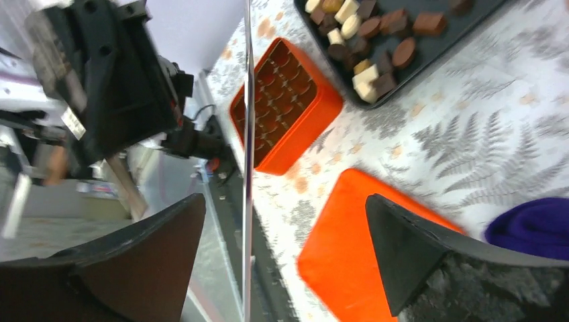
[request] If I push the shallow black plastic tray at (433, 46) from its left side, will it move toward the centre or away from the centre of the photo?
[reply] away from the centre
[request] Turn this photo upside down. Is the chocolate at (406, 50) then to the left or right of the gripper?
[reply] left
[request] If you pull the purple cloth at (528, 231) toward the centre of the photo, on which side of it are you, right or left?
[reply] left
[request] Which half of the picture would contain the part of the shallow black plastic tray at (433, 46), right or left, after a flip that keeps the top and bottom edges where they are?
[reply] left
